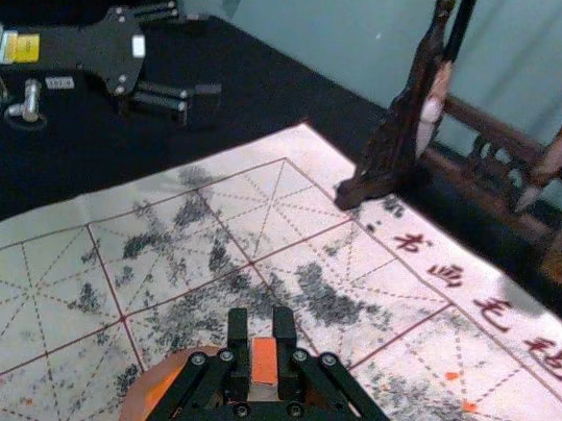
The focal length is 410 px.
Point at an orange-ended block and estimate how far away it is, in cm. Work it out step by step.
Position in the image: (265, 355)
Edges: (264, 338), (264, 382)
Span in the image = 382 - 338 = 44 px
Actual span ≈ 1.5 cm
Depth = focal length × actual span / span in the image = 410 × 1.5 / 44 = 14.0 cm
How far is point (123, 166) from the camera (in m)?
0.399
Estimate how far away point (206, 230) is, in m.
0.334
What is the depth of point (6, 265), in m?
0.304
